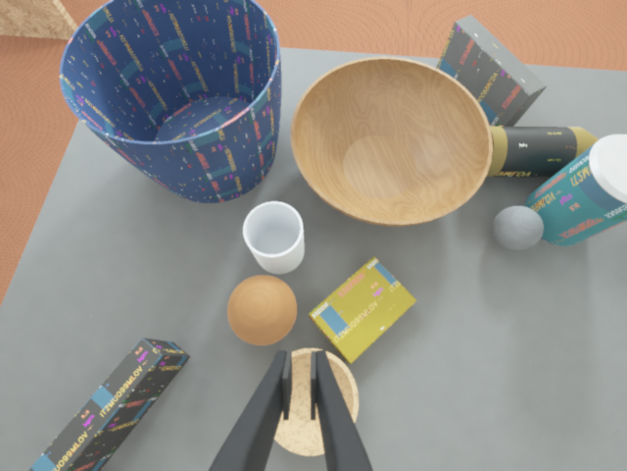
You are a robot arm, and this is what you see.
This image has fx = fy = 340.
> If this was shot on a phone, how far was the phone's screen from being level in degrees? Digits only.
21
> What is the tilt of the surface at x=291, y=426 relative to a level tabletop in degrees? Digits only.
37
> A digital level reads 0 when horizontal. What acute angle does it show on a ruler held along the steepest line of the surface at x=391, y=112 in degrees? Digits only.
40
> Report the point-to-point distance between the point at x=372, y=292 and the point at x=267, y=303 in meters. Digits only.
0.11
